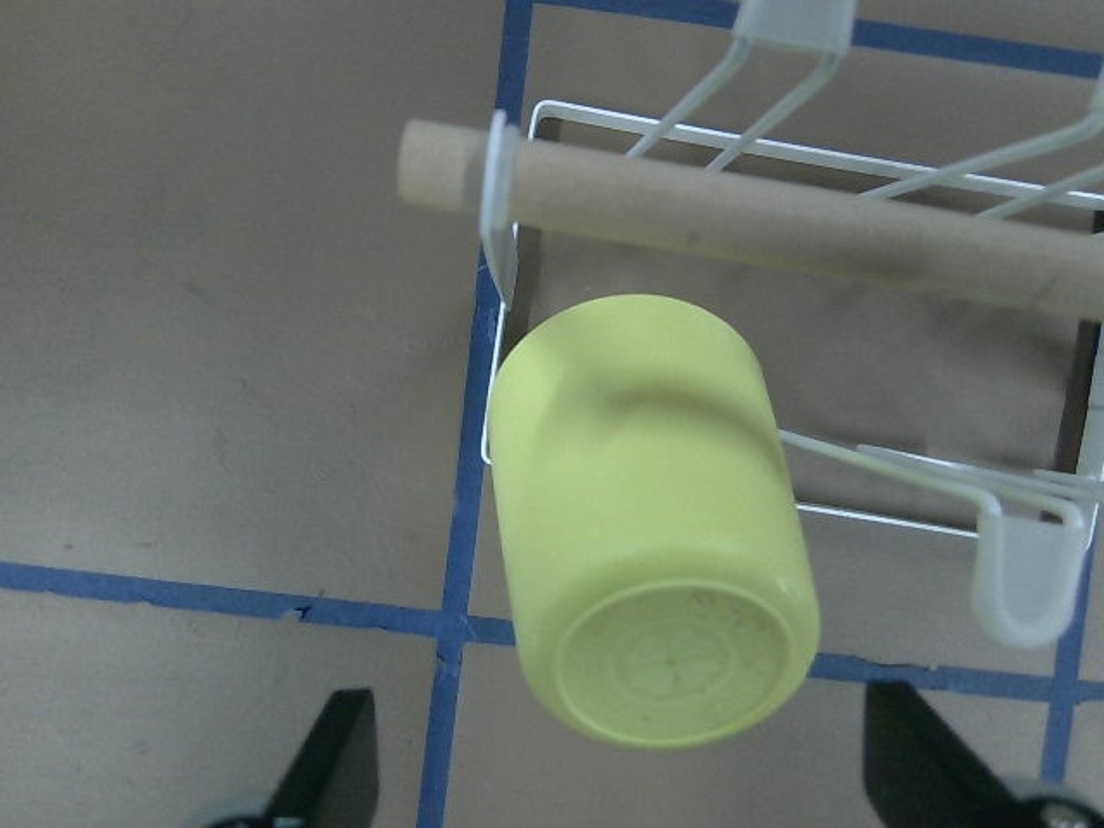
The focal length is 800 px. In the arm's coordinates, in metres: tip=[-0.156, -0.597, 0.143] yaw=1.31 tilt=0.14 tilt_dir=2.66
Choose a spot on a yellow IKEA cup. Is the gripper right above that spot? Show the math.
Yellow IKEA cup: at (642, 580)
Spot straight below the gripper: (614, 702)
Offset right in the picture ≈ 0.004 m
Offset up in the picture ≈ 0.029 m
Picture right, in the arm's axes = (cos(yaw), sin(yaw)) = (cos(1.31), sin(1.31)) = (0.258, 0.966)
Picture up, in the arm's axes = (-sin(yaw), cos(yaw)) = (-0.966, 0.258)
Move = offset right * picture right + offset up * picture up = 0.004 * (0.258, 0.966) + 0.029 * (-0.966, 0.258) = (-0.027, 0.011) m
Goal = tip + move = (-0.156, -0.597) + (-0.027, 0.011) = (-0.183, -0.586) m
Length of the move = sqrt((-0.027)^2 + 0.011^2) = 0.029 m
Lined up (within 0.02 m)? 0.029 >= 0.02, so no
